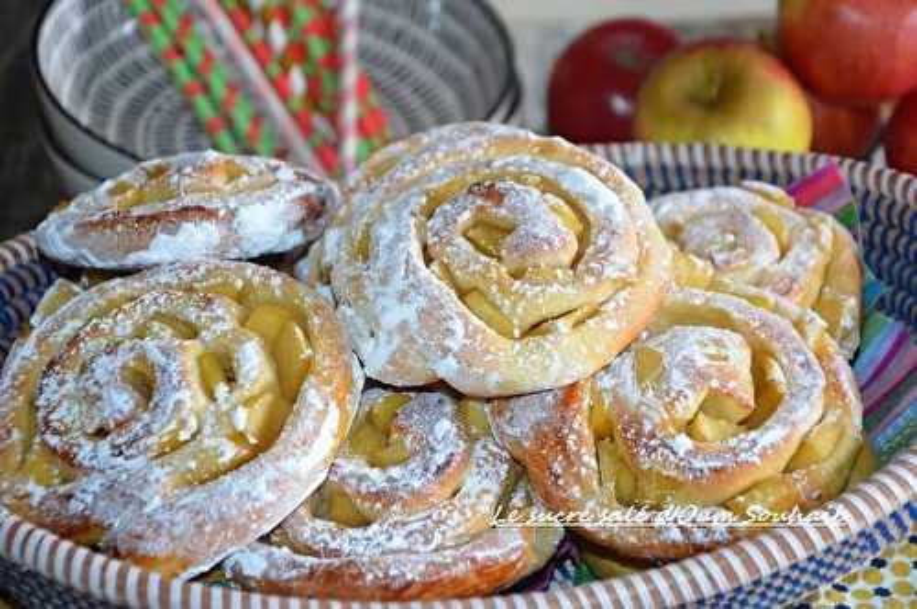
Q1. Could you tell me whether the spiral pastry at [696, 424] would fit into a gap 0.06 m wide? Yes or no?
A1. No

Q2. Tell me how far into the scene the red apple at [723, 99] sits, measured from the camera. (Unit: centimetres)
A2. 80.7 cm

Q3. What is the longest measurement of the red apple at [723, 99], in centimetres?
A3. 7.1 cm

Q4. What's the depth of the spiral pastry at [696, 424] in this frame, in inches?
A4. 22.4 in

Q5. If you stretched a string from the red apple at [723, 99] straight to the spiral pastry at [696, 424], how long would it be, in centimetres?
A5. 27.2 cm

